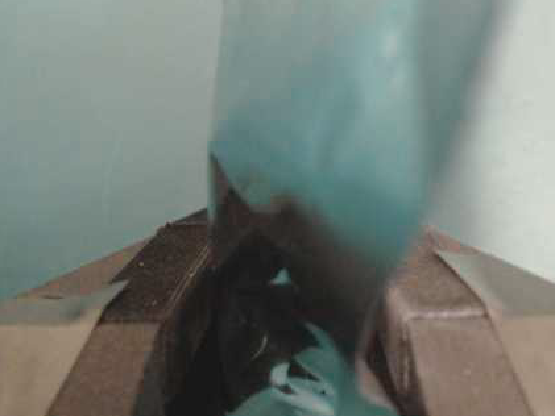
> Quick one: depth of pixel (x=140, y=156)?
around 17.6 cm
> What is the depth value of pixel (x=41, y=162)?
around 17.4 cm
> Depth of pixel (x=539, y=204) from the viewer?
around 17.8 cm
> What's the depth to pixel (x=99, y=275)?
around 10.0 cm
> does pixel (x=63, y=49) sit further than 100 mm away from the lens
yes
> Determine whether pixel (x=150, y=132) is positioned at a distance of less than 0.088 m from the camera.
no
